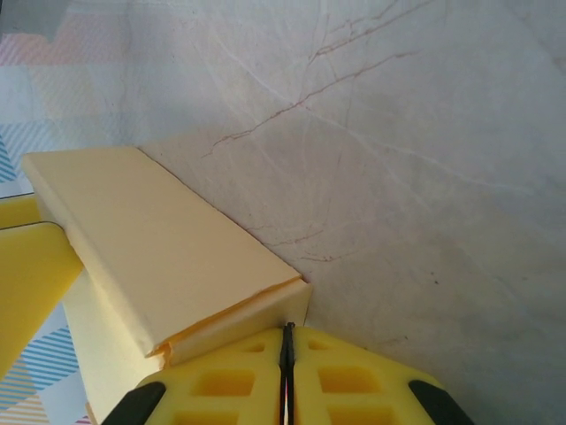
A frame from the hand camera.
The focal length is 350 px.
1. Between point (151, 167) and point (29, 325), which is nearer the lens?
Point (29, 325).
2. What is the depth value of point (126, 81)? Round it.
14 cm.
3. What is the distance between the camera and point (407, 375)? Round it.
6 cm.
